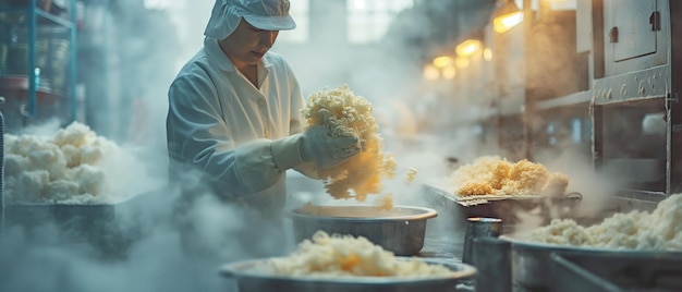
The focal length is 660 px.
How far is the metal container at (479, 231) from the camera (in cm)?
221.9
